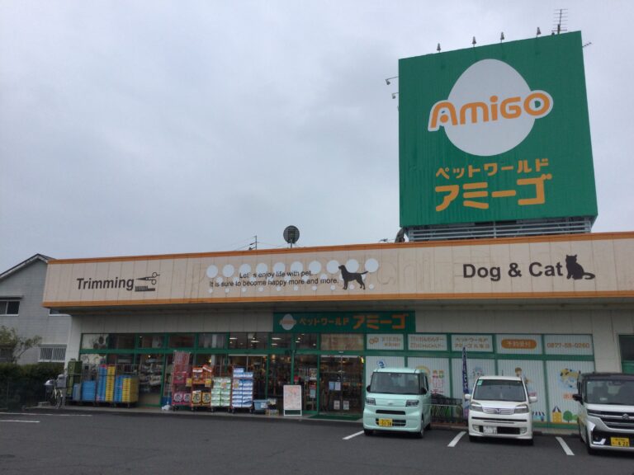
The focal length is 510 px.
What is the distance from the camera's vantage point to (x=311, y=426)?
15.1 m

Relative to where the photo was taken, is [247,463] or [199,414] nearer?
[247,463]

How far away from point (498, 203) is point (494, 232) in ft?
3.84

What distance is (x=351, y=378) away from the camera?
59.7 ft

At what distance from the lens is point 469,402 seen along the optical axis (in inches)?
550

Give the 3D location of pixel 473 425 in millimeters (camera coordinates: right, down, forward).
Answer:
(3749, 4520, 12328)

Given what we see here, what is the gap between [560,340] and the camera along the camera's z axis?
53.7 ft

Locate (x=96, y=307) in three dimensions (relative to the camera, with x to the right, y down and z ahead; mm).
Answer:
(-8746, 2773, 20453)

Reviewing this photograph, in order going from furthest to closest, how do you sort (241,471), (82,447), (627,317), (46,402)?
(46,402) → (627,317) → (82,447) → (241,471)

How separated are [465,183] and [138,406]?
15.9 m

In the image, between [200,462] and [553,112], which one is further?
[553,112]

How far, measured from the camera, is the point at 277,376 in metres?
18.8

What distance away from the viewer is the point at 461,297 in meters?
16.0

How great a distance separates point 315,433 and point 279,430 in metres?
1.16

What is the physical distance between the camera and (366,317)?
60.1 feet

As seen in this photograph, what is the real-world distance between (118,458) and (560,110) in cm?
2009

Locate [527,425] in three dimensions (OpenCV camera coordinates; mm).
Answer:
(4884, 4366, 11961)

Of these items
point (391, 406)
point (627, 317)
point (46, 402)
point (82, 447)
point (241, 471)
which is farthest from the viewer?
point (46, 402)

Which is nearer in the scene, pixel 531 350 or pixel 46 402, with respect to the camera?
pixel 531 350

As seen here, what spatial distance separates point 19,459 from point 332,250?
1100cm

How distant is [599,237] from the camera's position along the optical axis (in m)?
15.4

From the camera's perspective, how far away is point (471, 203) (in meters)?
21.1

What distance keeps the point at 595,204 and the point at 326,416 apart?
42.6 ft
